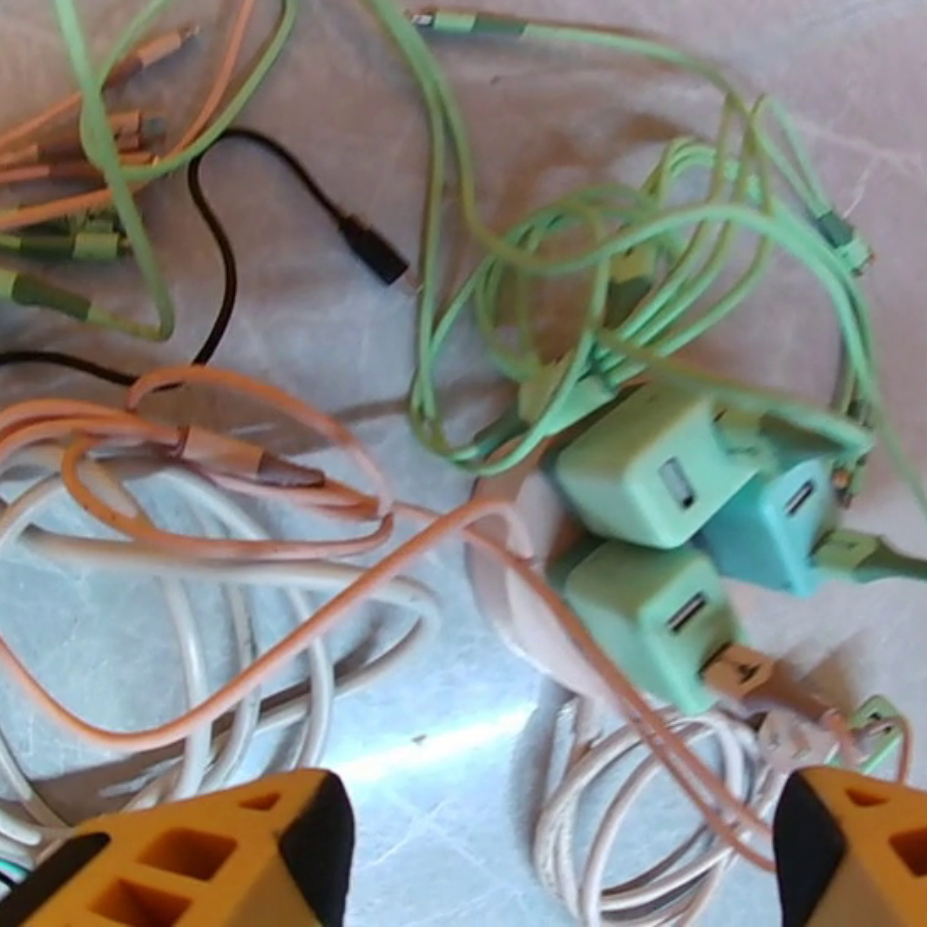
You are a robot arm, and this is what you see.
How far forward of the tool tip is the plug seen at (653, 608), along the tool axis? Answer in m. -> About 0.066m
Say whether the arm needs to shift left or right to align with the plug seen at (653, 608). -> Right
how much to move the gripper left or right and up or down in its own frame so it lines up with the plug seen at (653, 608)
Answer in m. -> 0.021m to the right, then 0.023m down
